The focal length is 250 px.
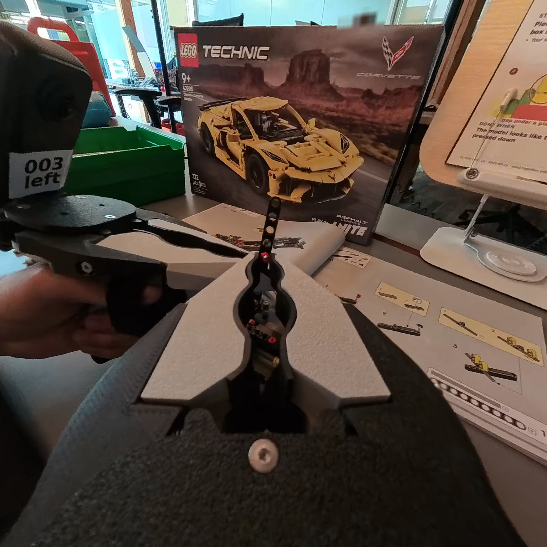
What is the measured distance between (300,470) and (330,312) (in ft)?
0.172

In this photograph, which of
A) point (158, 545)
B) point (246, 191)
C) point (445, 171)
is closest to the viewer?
point (158, 545)

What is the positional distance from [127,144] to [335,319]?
707mm

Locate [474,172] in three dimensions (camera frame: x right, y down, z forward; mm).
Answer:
(238, -118, 308)

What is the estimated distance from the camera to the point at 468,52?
12.57 inches

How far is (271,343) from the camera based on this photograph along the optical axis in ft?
0.711

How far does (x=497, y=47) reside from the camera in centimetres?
30.3

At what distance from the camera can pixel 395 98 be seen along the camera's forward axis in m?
0.317

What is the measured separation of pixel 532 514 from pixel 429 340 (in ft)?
0.454

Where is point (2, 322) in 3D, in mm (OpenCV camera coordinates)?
(-171, 32, 154)

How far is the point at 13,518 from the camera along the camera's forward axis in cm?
12.9

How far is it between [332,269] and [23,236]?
1.041 ft

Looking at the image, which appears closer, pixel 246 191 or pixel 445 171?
pixel 445 171

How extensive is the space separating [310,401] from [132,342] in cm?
16.6

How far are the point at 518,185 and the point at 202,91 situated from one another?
460 mm

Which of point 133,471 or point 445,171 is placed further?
point 445,171

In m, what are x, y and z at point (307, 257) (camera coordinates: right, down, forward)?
(0.045, -0.021, 0.340)

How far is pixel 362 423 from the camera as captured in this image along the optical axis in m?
0.058

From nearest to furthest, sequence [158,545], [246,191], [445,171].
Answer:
[158,545] → [445,171] → [246,191]

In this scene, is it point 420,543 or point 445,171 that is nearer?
point 420,543

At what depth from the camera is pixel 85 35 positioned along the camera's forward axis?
4.442 metres

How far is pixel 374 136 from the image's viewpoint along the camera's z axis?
1.136ft

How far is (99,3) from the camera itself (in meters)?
4.252
